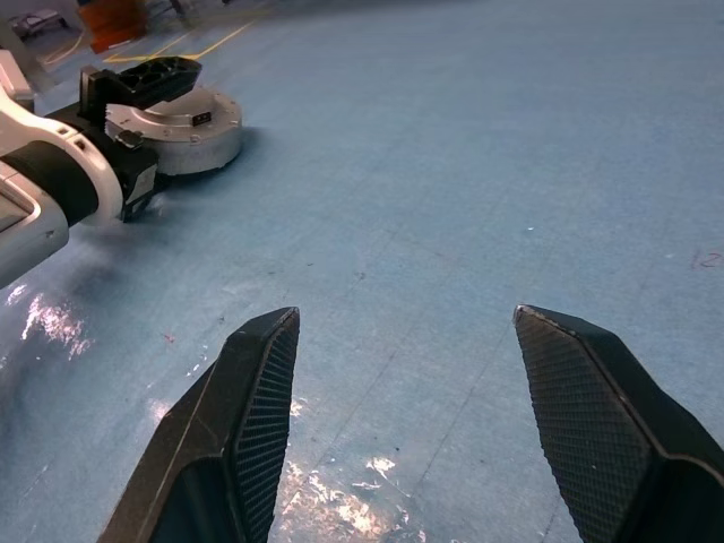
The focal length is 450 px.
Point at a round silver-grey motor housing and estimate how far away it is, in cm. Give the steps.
Position in the image: (192, 130)
Edges: (169, 102), (184, 173)
Span in pixels = √((184 - 169)² + (173 - 102)²) = 73 px
Physical span ≈ 4.8 cm
Depth = focal length × physical span / span in pixels = 450 × 4.8 / 73 = 29.6 cm
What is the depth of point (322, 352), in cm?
18.3
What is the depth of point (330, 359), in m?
0.179
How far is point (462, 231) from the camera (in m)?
0.208
